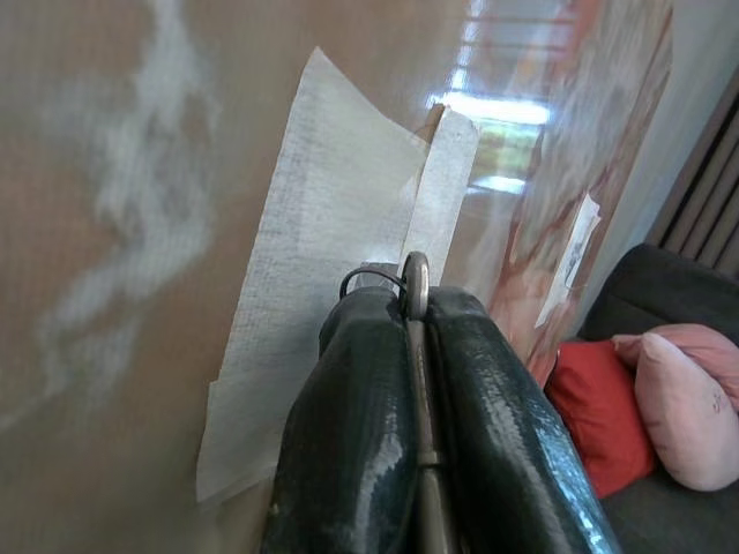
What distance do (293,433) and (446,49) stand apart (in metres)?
0.09

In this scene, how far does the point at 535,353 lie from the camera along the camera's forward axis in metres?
0.41

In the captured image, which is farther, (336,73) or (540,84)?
(540,84)

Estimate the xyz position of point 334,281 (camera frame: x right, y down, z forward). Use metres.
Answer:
(-0.009, 0.003, 0.110)

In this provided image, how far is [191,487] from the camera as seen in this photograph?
9.6 centimetres

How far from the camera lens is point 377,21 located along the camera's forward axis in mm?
91

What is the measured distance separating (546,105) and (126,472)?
18.8 cm

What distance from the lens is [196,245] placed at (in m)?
0.08

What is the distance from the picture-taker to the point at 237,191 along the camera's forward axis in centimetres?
7.9

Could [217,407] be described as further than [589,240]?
No

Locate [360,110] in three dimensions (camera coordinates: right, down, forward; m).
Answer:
(-0.002, -0.032, 0.096)

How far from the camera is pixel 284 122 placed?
0.267 ft

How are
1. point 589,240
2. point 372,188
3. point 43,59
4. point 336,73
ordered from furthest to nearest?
point 589,240 → point 372,188 → point 336,73 → point 43,59

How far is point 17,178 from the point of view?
5.1cm

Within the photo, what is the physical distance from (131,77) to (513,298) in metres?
0.25

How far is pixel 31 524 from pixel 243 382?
0.128ft

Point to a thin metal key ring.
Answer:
(413, 277)

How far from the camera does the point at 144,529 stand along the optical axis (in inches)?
3.54
